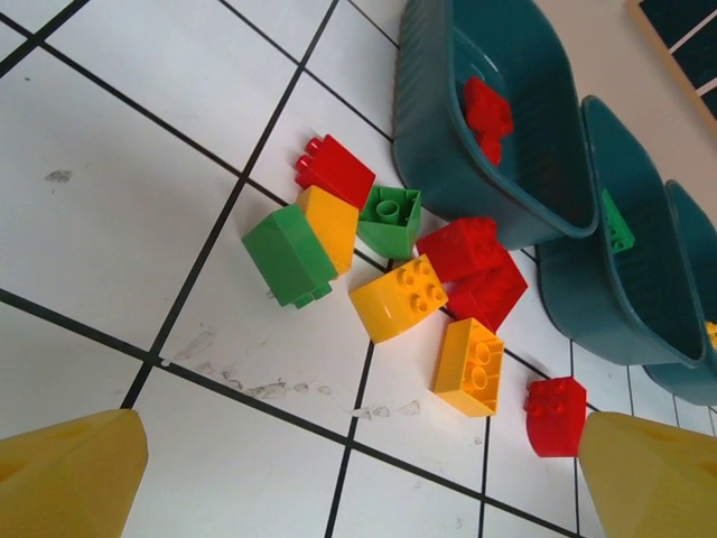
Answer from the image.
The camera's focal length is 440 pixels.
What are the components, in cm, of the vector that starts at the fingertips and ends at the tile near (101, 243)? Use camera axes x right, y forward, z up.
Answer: (-10.2, 7.9, 4.5)
